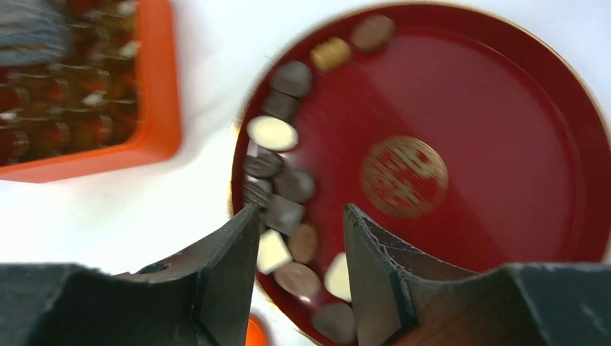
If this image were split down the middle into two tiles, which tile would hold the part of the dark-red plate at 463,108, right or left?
right
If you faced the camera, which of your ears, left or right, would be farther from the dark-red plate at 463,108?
right
